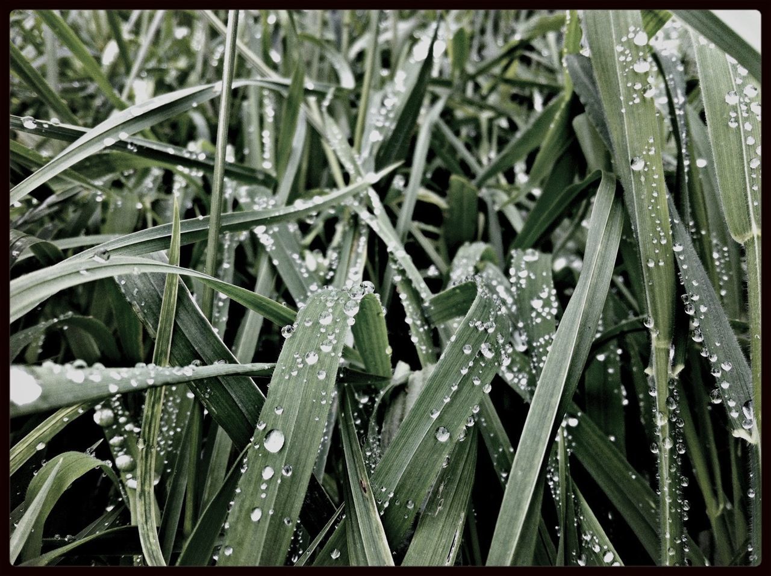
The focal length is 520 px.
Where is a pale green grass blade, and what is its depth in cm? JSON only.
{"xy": [642, 219], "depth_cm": 9.9}
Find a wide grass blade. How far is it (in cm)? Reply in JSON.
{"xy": [561, 372], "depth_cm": 8.3}
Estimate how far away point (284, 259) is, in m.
0.13
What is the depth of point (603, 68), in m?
0.11
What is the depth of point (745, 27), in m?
0.09
